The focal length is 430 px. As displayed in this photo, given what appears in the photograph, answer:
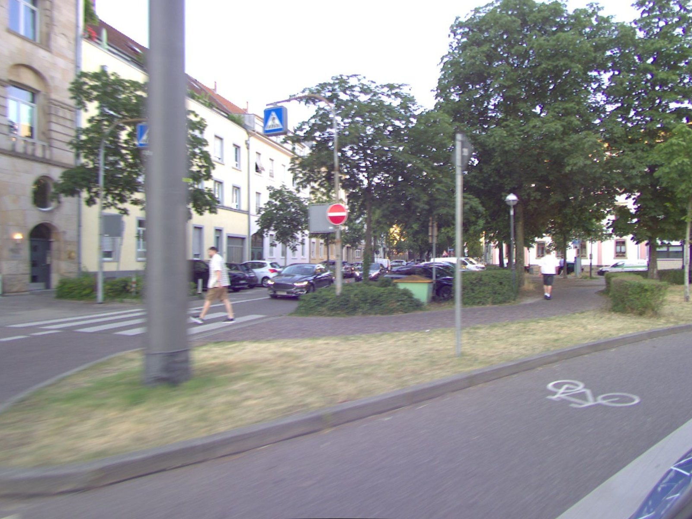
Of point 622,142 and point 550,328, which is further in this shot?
point 622,142

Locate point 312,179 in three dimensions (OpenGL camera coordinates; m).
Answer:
(-1.16, 2.63, -14.60)

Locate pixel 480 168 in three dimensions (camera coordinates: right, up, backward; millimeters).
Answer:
(5894, 3852, -18902)

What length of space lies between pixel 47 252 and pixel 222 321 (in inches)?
526

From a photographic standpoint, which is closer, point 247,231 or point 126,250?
point 126,250

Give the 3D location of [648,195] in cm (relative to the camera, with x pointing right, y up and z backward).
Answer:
(1249, 255, -1785)

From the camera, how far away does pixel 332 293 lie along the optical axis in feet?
42.3

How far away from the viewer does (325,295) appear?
12.9 metres

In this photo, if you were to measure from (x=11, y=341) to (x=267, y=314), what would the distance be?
5.92 meters

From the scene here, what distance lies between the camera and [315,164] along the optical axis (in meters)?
15.5

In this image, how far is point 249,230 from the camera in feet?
116

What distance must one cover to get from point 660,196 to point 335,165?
44.9ft

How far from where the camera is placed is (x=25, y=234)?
58.0 ft

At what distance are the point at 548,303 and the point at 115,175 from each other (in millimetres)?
17476

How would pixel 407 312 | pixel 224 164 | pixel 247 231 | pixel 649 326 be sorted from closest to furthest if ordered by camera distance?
1. pixel 649 326
2. pixel 407 312
3. pixel 224 164
4. pixel 247 231

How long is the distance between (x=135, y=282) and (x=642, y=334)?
15.6m

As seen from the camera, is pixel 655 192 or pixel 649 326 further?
pixel 655 192

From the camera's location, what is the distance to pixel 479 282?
13750 millimetres

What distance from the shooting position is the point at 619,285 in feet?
36.2

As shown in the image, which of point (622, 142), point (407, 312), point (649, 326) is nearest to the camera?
point (649, 326)

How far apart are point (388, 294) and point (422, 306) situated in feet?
4.17

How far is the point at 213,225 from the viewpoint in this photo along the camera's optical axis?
30567 millimetres

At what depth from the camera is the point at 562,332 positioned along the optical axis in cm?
792
